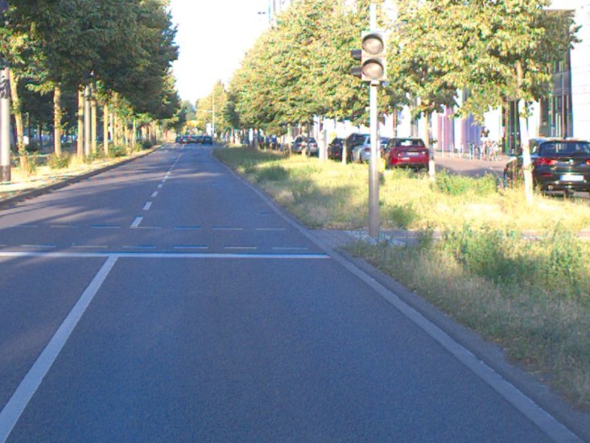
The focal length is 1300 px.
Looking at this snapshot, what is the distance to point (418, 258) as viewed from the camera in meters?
15.8

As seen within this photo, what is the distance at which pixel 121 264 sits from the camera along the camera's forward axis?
15734mm

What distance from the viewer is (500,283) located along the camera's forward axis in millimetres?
12548

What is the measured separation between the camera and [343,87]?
1795 inches

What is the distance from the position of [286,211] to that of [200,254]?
10926 millimetres

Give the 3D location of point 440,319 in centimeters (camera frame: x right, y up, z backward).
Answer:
(119, -76, -1084)

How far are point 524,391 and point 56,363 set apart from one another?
3.10 m

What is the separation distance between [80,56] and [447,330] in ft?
147

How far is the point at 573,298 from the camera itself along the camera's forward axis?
38.4ft

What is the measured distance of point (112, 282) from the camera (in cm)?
1375

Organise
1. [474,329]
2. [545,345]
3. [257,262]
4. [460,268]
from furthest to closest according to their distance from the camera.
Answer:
[257,262] > [460,268] > [474,329] > [545,345]

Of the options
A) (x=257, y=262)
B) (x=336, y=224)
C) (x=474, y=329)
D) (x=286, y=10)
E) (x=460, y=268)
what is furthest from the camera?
(x=286, y=10)

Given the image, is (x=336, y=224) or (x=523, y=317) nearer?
(x=523, y=317)

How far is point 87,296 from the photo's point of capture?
12443mm

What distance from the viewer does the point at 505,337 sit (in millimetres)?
9724

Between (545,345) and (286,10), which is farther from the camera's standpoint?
(286,10)

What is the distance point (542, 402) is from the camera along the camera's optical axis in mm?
7711

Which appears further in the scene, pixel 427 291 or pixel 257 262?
pixel 257 262

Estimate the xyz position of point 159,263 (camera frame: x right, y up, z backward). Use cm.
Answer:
(-166, -49, -1598)

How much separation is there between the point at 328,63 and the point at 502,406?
47.1 meters

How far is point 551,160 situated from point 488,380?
903 inches

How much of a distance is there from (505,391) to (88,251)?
10.5 metres

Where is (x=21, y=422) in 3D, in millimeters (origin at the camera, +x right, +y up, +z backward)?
(-1469, -1024, -6981)
